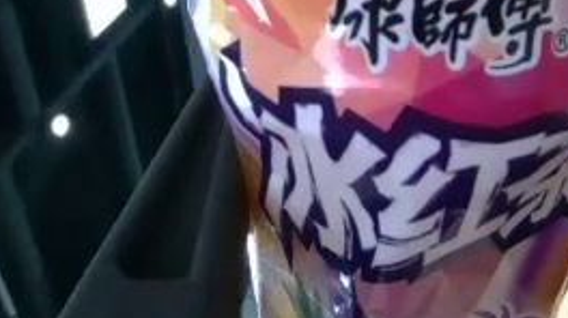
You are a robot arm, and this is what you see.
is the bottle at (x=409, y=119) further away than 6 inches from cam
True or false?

false

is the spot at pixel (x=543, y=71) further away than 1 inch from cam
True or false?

true

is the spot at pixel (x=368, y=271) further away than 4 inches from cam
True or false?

false

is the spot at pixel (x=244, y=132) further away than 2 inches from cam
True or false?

true

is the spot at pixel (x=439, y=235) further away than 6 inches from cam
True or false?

false

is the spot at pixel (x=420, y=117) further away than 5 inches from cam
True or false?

false

